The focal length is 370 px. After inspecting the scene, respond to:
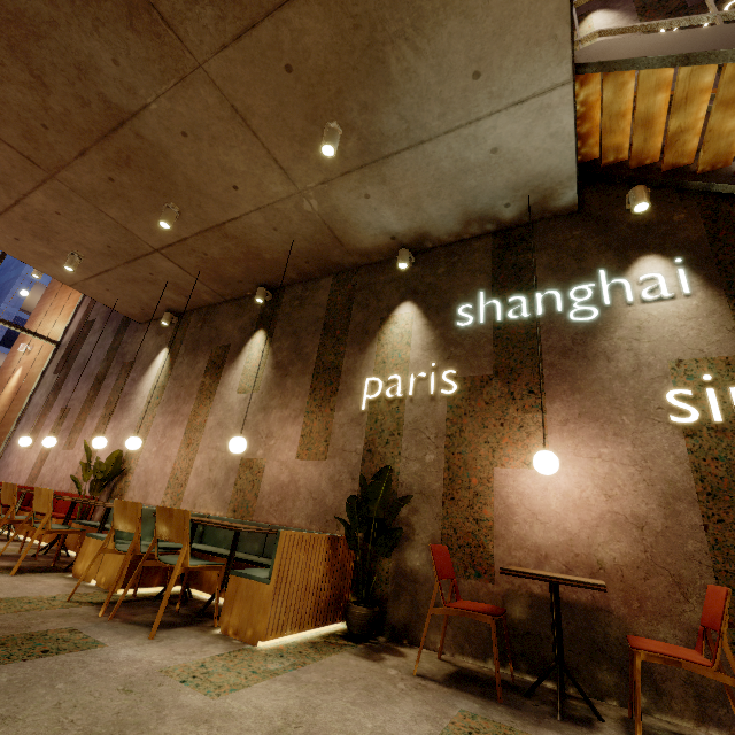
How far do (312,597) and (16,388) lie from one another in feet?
40.9

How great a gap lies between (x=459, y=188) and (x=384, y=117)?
3.83ft

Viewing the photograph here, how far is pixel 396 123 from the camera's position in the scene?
3.66m

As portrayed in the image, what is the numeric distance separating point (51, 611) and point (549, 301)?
17.4 feet

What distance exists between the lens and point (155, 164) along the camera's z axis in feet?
14.7

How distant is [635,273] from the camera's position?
3.71m

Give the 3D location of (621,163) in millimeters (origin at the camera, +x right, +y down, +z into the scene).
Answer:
(2823, -2262, 4078)

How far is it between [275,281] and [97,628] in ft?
16.6

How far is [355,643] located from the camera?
3127 mm

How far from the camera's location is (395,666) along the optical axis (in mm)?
2721

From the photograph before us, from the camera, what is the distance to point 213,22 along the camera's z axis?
309 cm

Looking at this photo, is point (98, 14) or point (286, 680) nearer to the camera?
point (286, 680)

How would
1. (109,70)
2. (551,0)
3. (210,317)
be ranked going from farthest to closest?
1. (210,317)
2. (109,70)
3. (551,0)

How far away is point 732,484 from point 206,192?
20.0 feet

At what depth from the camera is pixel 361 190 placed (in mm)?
4438

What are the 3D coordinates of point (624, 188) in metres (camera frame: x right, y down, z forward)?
(2.91, -2.02, 4.16)

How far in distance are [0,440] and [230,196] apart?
1029 cm

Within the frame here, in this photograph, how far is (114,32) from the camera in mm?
3258

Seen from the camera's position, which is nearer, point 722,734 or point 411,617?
point 722,734

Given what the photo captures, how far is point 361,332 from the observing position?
518 centimetres

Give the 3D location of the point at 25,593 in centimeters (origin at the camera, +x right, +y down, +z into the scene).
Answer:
(-302, 199, 324)

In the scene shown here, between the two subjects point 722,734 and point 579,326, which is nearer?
point 722,734

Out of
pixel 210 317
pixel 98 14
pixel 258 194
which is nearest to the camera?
pixel 98 14
